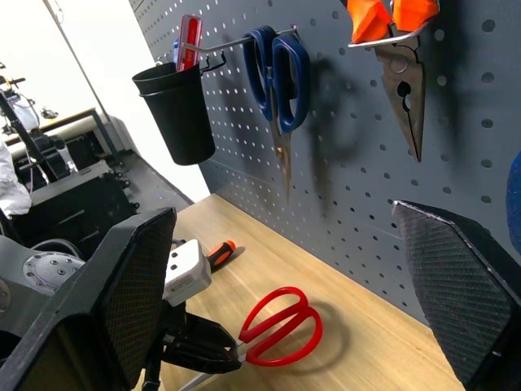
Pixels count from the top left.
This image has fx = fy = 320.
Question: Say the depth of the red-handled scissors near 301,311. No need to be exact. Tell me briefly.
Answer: Relative to the camera, the red-handled scissors near 301,311 sits at a depth of 36 centimeters.

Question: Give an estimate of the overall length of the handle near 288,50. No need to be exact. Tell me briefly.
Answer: Taking its longest dimension, the handle near 288,50 measures about 7 centimeters.

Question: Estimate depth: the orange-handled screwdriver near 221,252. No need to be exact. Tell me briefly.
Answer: Seen from the camera, the orange-handled screwdriver near 221,252 lies at a depth of 50 centimeters.

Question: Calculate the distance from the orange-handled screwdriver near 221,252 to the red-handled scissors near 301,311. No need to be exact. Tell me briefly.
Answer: distance from the orange-handled screwdriver near 221,252 to the red-handled scissors near 301,311 is roughly 18 centimeters

